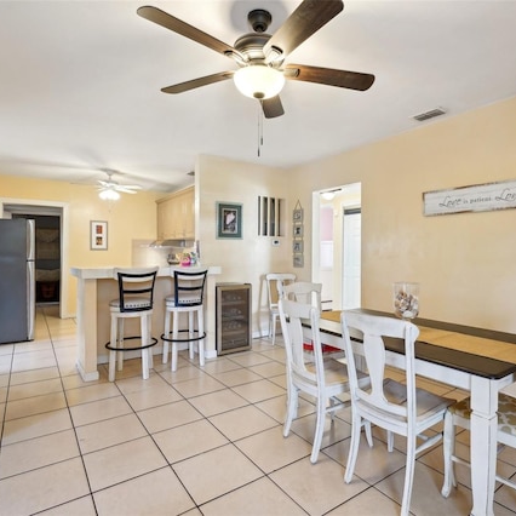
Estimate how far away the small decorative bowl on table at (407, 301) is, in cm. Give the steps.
Opposite edges: (406, 282), (406, 319)
Physical size ≈ 23.6 cm
Size in pixels = 319 − 282 = 37 px
Focal length ≈ 350 px
Depth = focal length × physical size ÷ size in pixels = 350 × 23.6 ÷ 37 = 223.2 cm
